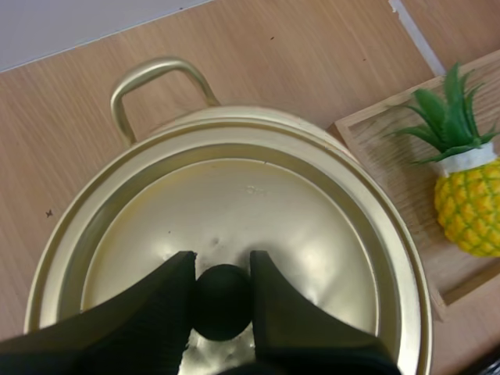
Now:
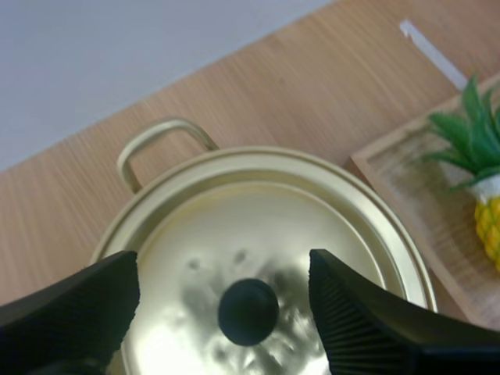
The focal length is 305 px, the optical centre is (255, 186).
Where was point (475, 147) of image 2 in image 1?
[448, 128]
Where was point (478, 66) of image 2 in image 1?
[451, 52]
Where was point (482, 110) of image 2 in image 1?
[458, 93]
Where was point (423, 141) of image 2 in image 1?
[398, 117]
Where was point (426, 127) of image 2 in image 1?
[403, 104]
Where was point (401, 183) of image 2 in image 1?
[374, 153]
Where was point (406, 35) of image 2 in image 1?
[394, 11]
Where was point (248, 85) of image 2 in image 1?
[237, 36]
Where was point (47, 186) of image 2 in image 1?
[0, 117]
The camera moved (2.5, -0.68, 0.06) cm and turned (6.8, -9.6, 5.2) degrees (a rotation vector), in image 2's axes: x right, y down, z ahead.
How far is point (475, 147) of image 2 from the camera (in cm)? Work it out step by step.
Same point in image 1: (448, 128)
Lens distortion: small
Without the rotation = (448, 128) rotated by (-6.8, 9.6, -5.2) degrees = (518, 138)
Shift in x = 518 - 475 = 43 px
Pixels from centre = 518 - 255 = 263 px
Depth = (focal length · move right - pixels from centre · move ahead) / shift = (305 · 2.5 - 263 · 0.06) / 43 = (762.5 - 15.78) / 43 = 746.72 / 43 = 17.4 cm
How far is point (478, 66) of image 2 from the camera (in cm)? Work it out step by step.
Same point in image 1: (451, 52)
Lens distortion: small
Without the rotation = (451, 52) rotated by (-6.8, 9.6, -5.2) degrees = (506, 59)
Shift in x = 506 - 478 = 28 px
Pixels from centre = 506 - 255 = 251 px
Depth = (focal length · move right - pixels from centre · move ahead) / shift = (305 · 2.5 - 251 · 0.06) / 28 = (762.5 - 15.06) / 28 = 747.44 / 28 = 26.7 cm
